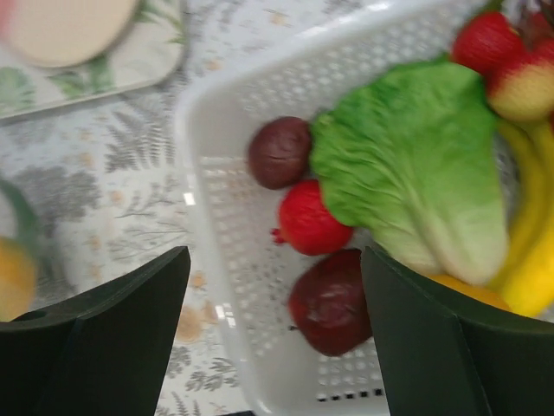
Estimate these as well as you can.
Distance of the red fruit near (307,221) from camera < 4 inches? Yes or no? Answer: no
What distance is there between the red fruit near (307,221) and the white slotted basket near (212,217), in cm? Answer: It comes to 7 centimetres.
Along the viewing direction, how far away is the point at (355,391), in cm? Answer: Approximately 25 centimetres.
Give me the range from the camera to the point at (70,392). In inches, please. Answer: 3 inches.
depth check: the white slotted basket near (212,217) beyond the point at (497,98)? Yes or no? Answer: yes
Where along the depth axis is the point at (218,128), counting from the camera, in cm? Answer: That's 27 centimetres.
